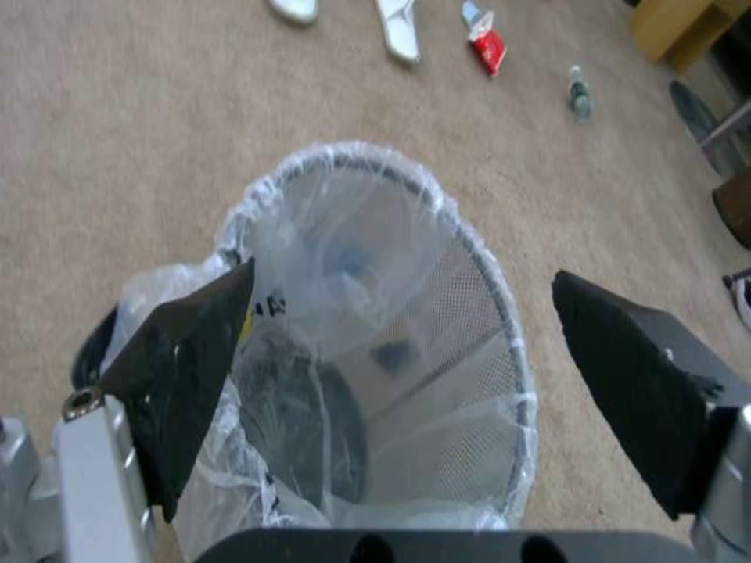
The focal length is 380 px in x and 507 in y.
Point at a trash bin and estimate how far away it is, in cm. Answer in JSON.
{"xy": [376, 407], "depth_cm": 41.6}
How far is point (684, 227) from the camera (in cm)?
121.0
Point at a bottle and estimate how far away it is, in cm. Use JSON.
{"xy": [577, 83], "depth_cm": 113.4}
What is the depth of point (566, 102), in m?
1.136
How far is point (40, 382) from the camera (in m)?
0.349
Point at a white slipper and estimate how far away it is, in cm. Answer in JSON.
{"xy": [400, 44], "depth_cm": 79.9}
